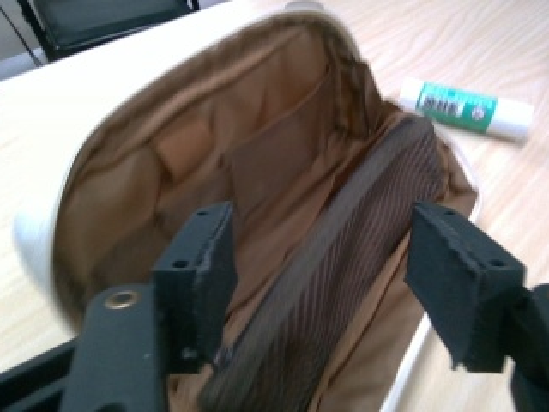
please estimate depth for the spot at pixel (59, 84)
Depth: 14.4 inches.

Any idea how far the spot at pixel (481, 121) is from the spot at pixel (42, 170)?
approx 13.4 inches

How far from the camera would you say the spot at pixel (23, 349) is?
7.9 inches, roughly.

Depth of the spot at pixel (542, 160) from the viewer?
Around 10.8 inches.

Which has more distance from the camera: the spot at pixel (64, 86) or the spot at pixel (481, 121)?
The spot at pixel (64, 86), it's more distant.

